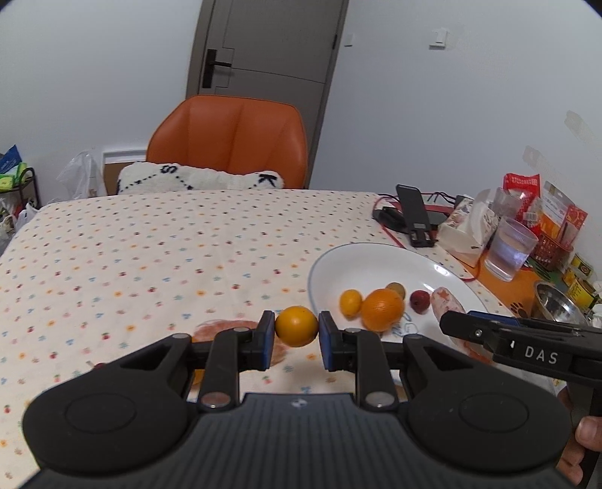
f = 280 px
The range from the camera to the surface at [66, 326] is 0.185 m.
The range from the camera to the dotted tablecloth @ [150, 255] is 0.298 m.
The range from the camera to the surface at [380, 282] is 0.320 m.
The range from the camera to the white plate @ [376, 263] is 0.328 m.
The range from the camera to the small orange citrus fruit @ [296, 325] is 0.141 m.
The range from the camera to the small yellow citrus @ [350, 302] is 0.261 m.
